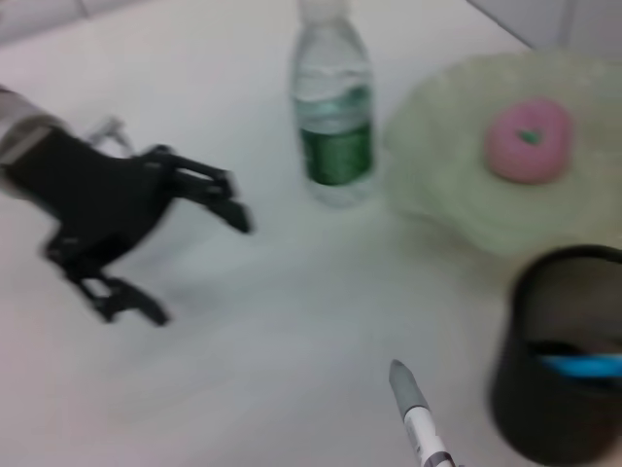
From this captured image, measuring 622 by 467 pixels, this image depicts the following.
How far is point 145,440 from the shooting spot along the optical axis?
37.4 centimetres

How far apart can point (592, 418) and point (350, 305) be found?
0.590ft

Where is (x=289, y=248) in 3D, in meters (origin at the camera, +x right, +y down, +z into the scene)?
(-0.022, 0.011, 0.458)

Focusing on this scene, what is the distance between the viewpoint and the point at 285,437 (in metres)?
0.365

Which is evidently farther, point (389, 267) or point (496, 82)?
point (496, 82)

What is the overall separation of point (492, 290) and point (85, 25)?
578mm

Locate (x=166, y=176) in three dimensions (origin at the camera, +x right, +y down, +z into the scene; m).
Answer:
(-0.091, -0.035, 0.357)

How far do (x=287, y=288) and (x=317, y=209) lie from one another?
7.9 cm

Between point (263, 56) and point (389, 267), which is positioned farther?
point (263, 56)

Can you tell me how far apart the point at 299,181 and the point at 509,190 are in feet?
0.560

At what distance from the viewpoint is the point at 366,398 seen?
0.375m

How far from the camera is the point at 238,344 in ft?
1.344

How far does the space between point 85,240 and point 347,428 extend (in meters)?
0.191

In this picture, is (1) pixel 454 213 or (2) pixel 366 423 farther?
(1) pixel 454 213

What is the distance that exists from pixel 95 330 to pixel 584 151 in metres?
0.401

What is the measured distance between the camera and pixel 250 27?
26.32 inches

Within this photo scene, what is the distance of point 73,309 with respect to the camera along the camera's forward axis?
17.50 inches

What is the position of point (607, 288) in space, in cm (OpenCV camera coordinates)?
(15.5, 2.9, 31.8)

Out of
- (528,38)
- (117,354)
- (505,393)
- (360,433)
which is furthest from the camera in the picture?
(528,38)

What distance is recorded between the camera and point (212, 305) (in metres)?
0.432

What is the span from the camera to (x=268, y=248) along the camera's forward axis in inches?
18.13

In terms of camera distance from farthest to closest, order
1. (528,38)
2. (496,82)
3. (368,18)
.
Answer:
(368,18)
(528,38)
(496,82)

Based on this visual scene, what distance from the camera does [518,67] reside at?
1.613 feet
